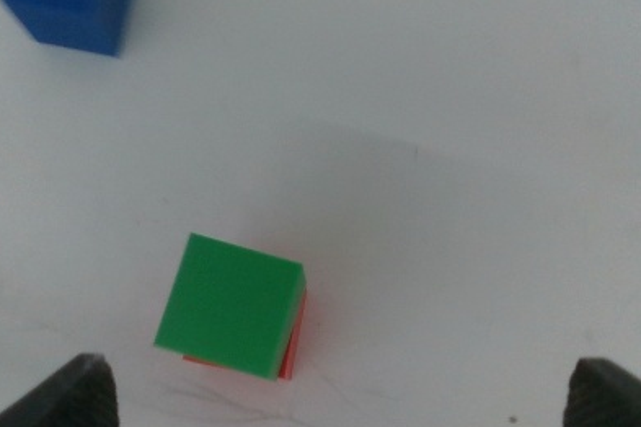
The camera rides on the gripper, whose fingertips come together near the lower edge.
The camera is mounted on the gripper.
tcp to the green cube at (238, 290) along the approach axis, how far
Use centimetres. Return JSON. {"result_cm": 17.5}
In the left-right direction, how far is the green cube at (238, 290) from the fingers (centimetres)? Return JSON. Count left as positive. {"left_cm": 3.4}
